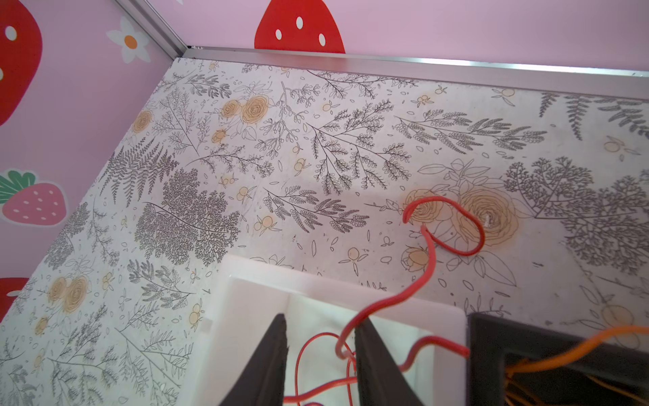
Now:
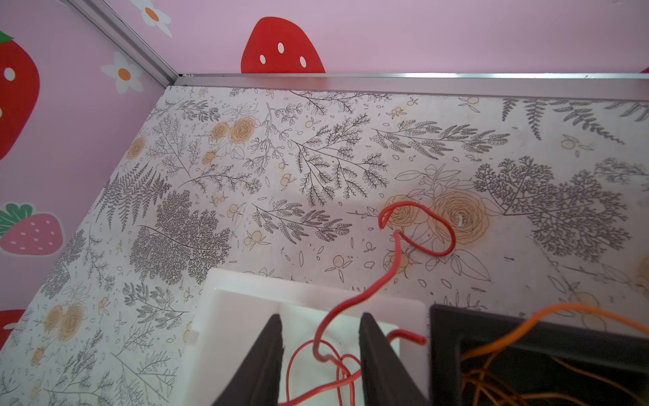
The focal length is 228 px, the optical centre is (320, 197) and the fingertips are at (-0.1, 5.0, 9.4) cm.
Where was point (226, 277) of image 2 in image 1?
[240, 265]
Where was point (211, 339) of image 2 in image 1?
[224, 328]
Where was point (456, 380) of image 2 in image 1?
[500, 397]
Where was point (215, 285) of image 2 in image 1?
[230, 273]
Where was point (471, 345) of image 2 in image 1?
[513, 359]
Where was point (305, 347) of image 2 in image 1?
[316, 340]
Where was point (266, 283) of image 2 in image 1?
[280, 273]
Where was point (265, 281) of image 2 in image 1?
[279, 271]
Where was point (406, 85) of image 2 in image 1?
[434, 72]
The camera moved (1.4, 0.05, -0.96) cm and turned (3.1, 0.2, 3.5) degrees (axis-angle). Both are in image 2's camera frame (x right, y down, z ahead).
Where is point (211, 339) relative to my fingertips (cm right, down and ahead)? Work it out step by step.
Match in image 1: (224, 328)
Lens distortion: small
With the camera's turn undone = (224, 328) rotated by (-3.1, -0.2, -3.5) degrees = (229, 351)
Parallax in x = 229 - 211 = 18 px
Pixels from centre = 229 - 320 = -91 px
Depth = (focal length × move right - pixels from centre × move ahead) / parallax = (228 × 1.4 - (-91) × (-0.96)) / 18 = (319.2 - 87.36) / 18 = 231.84 / 18 = 12.9 cm
Right of the camera ≈ -6.2 cm
Down from the camera ≈ 7.6 cm
From the fingertips = (right, down, depth) - fingertips = (-6.2, 7.6, 12.9) - (-0.1, 5.0, 9.4) = (-6.1, 2.6, 3.5) cm
Between the fingers? no
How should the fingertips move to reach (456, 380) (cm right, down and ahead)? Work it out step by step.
Match in image 1: (500, 397)
Lens distortion: small
With the camera's turn undone = (500, 397) rotated by (-3.1, -0.2, -3.5) degrees = (520, 407)
Parallax in x = 520 - 456 = 64 px
Pixels from centre = 520 - 320 = 200 px
Depth = (focal length × move right - pixels from centre × move ahead) / parallax = (228 × 1.4 - 200 × (-0.96)) / 64 = (319.2 - (-192)) / 64 = 511.2 / 64 = 8.0 cm
Right of the camera ≈ 4.8 cm
Down from the camera ≈ 6.0 cm
From the fingertips = (right, down, depth) - fingertips = (4.8, 6.0, 8.0) - (-0.1, 5.0, 9.4) = (4.9, 1.0, -1.4) cm
Between the fingers? maybe
